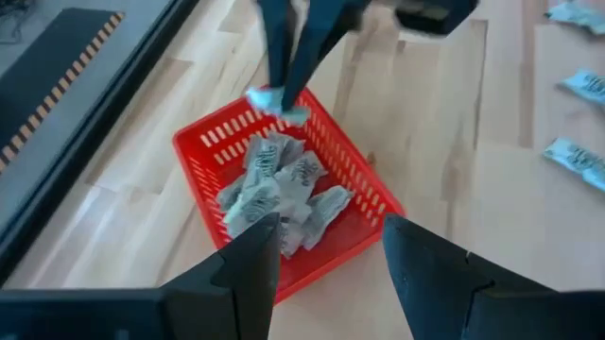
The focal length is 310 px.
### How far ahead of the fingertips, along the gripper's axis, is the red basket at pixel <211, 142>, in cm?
15.4 centimeters or so.

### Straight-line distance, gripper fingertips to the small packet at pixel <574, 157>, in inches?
About 9.3 inches.

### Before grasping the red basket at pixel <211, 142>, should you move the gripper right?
No

